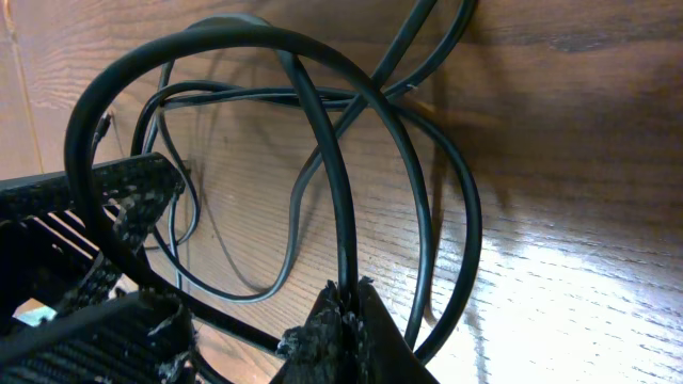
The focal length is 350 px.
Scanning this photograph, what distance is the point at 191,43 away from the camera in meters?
0.085

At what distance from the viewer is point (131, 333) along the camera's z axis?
6.0cm

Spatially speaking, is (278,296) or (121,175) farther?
(278,296)

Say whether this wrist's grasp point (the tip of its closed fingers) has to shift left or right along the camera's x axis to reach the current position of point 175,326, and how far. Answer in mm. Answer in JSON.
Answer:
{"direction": "left", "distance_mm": 29}

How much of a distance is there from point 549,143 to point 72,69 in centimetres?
55.3

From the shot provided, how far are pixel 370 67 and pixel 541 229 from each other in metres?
0.083

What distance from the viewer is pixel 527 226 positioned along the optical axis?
4.18 inches

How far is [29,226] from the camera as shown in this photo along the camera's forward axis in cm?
13.0

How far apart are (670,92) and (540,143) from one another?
0.094 ft

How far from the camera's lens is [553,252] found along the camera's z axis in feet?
0.336

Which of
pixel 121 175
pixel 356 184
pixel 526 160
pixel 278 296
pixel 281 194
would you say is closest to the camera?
pixel 526 160

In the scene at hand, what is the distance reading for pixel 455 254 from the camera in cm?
12.5

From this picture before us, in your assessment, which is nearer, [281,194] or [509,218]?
[509,218]

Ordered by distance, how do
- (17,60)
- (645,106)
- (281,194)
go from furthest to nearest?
(17,60) > (281,194) > (645,106)

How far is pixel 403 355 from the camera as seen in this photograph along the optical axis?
57mm

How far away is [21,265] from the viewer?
129 mm

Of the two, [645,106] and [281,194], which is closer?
[645,106]

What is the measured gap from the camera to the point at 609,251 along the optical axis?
93 mm

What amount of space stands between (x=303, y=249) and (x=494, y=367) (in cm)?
10.2

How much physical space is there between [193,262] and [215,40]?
240mm

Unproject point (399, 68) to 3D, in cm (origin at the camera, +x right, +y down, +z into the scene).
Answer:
(2.2, -4.4, 12.6)

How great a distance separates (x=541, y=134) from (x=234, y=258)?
20.0 centimetres

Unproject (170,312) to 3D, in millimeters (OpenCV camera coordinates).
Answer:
(-30, 22, 62)

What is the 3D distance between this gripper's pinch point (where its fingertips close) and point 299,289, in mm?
103

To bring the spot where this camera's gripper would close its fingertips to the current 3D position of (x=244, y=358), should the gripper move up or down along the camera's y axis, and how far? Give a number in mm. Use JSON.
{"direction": "down", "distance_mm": 89}

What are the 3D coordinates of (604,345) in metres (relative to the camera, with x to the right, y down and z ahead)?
(0.076, 0.044, 0.098)

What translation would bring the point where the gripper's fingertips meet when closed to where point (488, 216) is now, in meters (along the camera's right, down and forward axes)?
(0.050, -0.026, 0.019)
